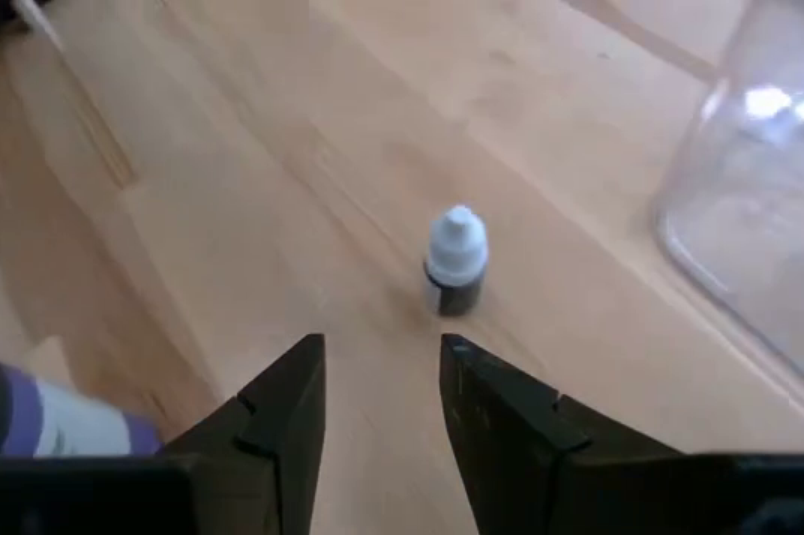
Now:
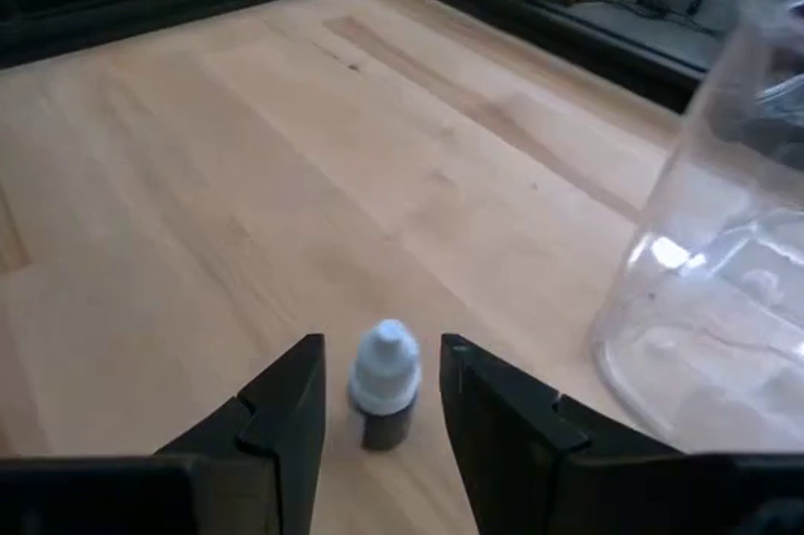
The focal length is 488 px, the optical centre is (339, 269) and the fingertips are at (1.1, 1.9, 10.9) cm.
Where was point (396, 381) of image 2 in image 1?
[466, 258]
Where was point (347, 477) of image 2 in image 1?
[426, 337]
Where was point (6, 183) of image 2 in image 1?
[101, 106]
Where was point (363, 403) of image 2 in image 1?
[437, 276]
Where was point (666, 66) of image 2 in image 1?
out of view
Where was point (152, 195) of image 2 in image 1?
[231, 106]
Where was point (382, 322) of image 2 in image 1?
[453, 207]
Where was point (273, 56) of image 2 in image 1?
out of view
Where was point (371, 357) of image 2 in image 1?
[443, 238]
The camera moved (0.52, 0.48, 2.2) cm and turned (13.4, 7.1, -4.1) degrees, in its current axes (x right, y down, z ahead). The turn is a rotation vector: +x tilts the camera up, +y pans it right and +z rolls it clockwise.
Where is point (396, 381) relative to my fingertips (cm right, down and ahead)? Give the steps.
Same point in image 1: (466, 258)
Lens distortion: small
With the camera's turn undone = (466, 258) rotated by (-13.4, -7.1, 4.1) degrees = (402, 380)
Parallax in x = 402 - 396 = 6 px, too small to triangulate
Depth by eye ≈ 11.1 cm
Right of the camera = (x - centre x) · depth / focal length = (396 - 339) · 11.1 / 488 = 1.3 cm
Down from the camera = (y - centre y) · depth / focal length = (381 - 269) · 11.1 / 488 = 2.5 cm
Offset = (right, down, depth) - fingertips = (1.3, 2.5, 11.1) - (1.1, 1.9, 10.9) = (0.2, 0.6, 0.2) cm
Between the fingers? yes
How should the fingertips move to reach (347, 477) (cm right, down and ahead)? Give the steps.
Same point in image 1: (426, 337)
Lens distortion: small, but there's too little parallax to triangulate reliably
Depth by eye ≈ 13.4 cm
Right of the camera = (x - centre x) · depth / focal length = (347 - 339) · 13.4 / 488 = 0.2 cm
Down from the camera = (y - centre y) · depth / focal length = (477 - 269) · 13.4 / 488 = 5.7 cm
Offset = (right, down, depth) - fingertips = (0.2, 5.7, 13.4) - (1.1, 1.9, 10.9) = (-0.9, 3.8, 2.5) cm
Between the fingers? no
